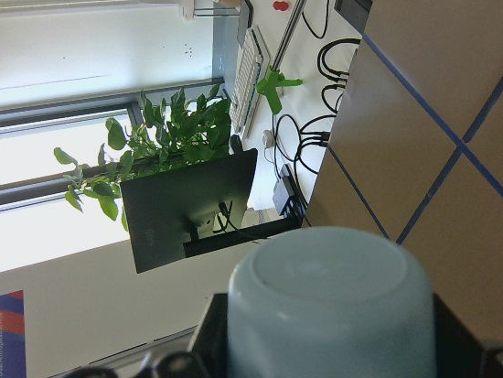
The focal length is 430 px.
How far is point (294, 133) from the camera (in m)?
1.127
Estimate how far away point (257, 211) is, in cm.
150.7
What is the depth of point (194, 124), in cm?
301.4
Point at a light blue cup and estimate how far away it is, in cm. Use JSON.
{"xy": [330, 302], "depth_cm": 10.5}
